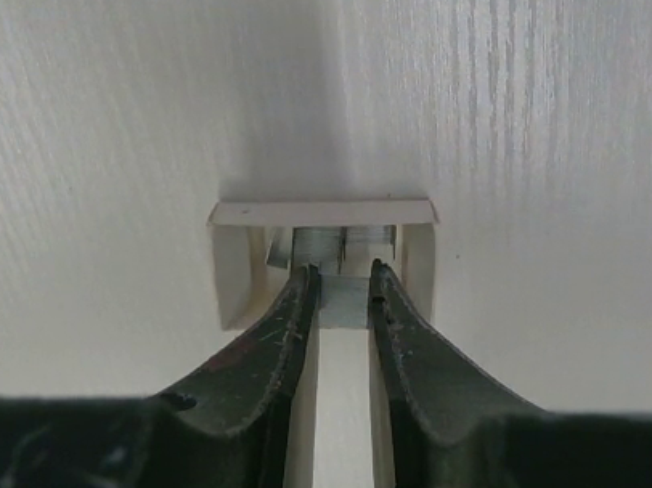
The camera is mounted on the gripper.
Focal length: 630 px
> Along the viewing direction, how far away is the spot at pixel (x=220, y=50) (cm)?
About 14.0 centimetres.
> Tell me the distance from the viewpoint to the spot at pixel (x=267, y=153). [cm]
The depth is 15.1 centimetres.
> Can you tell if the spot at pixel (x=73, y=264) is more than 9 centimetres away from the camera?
yes
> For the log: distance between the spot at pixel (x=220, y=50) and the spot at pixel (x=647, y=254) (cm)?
Best guess: 12.1 centimetres.
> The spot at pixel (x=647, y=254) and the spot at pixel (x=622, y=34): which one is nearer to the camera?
Closer: the spot at pixel (x=622, y=34)
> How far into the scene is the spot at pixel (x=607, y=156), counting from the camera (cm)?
It's about 15.0 centimetres away.
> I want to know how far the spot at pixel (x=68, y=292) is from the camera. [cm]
The camera is 17.1 centimetres from the spot at pixel (x=68, y=292).
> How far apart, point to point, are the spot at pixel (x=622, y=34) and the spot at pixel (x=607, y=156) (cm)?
About 3.0 centimetres, straight-line.
